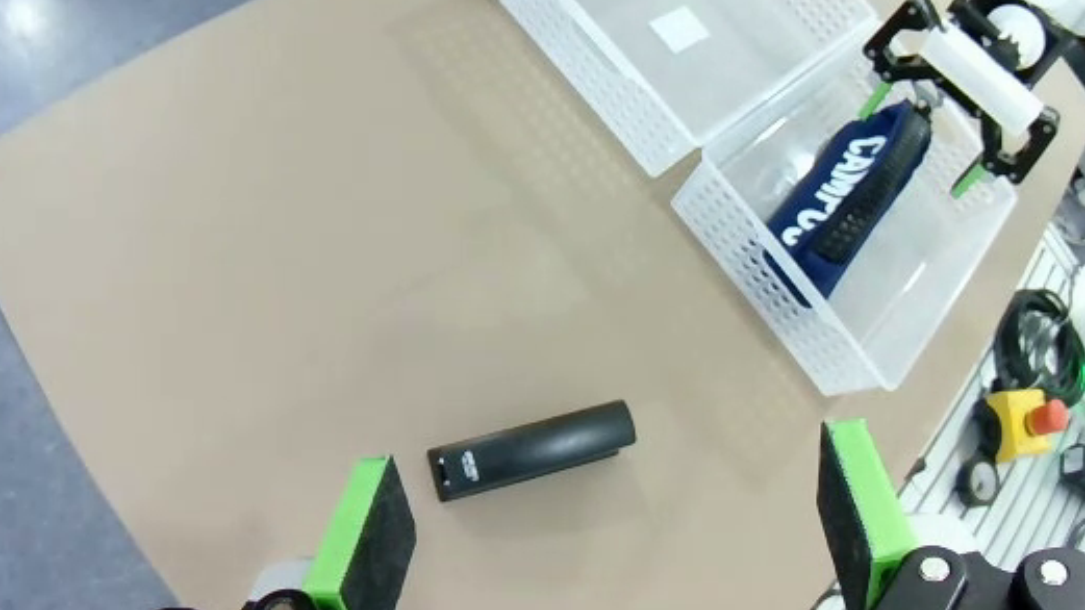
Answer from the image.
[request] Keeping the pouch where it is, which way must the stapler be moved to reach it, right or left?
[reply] Right.
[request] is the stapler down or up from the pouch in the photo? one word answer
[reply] Down.
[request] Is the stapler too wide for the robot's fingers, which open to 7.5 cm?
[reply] Nope.
